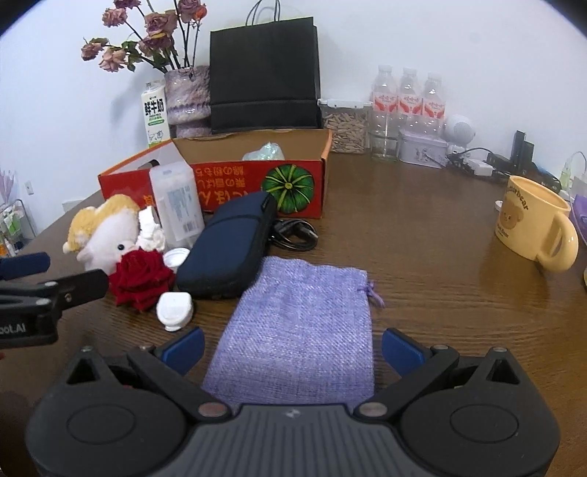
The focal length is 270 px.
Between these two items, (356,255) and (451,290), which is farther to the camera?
(356,255)

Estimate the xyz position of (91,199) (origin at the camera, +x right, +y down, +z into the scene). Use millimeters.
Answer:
(-443, -144, 463)

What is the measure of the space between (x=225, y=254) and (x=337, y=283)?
89mm

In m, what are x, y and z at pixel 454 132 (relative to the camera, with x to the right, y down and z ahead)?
(0.386, -0.318, 0.517)

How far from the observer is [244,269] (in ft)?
0.625

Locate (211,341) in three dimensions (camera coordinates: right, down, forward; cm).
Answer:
(-5.6, 5.2, 17.7)

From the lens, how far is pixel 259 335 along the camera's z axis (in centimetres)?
17.3

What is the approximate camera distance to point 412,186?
0.411 metres

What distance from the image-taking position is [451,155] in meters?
0.518

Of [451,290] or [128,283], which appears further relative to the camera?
[451,290]

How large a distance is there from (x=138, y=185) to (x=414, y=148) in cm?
52.9

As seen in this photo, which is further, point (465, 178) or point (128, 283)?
point (465, 178)

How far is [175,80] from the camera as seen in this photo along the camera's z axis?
506 millimetres

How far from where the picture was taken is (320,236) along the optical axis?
28.4 centimetres

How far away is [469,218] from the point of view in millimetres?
322

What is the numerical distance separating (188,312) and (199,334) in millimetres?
72

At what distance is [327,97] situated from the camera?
1.955 feet

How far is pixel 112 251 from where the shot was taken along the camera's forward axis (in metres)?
0.209

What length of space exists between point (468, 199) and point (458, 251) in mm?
194

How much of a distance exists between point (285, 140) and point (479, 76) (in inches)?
21.92

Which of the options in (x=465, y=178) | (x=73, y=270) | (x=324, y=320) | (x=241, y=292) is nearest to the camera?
(x=324, y=320)

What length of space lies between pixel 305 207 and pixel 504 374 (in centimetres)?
27.1

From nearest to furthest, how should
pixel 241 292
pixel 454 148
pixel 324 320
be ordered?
pixel 324 320 → pixel 241 292 → pixel 454 148
